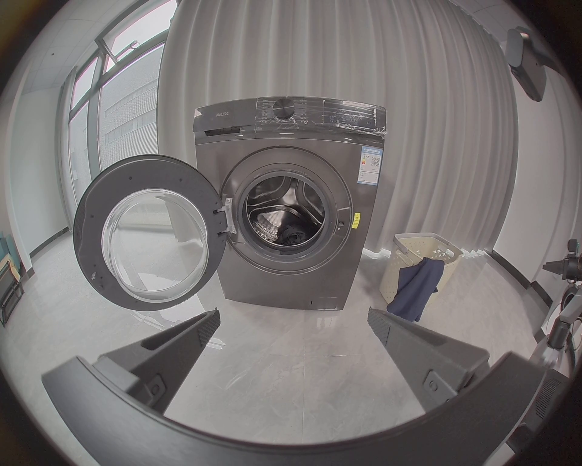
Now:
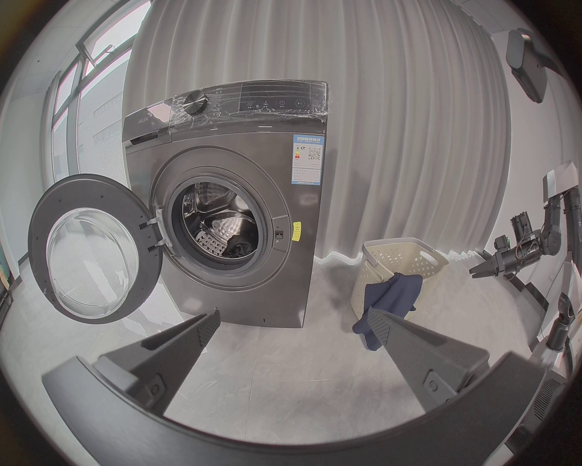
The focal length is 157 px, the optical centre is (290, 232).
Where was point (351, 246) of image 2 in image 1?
[375, 242]
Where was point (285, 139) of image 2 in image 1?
[355, 148]
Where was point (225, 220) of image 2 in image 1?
[271, 213]
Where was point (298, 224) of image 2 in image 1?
[358, 215]
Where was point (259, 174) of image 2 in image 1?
[332, 174]
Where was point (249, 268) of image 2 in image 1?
[309, 253]
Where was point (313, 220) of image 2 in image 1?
[369, 212]
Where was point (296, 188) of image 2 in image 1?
[359, 186]
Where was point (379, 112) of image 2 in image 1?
[404, 122]
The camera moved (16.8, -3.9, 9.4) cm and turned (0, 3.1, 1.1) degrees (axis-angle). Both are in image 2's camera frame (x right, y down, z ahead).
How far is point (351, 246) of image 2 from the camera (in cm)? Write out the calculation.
Same point in image 1: (375, 242)
Lens distortion: too large to triangulate
Estimated depth ~ 106.8 cm
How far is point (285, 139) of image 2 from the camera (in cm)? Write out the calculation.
Same point in image 1: (355, 148)
Lens distortion: too large to triangulate
Estimated depth ~ 30.6 cm
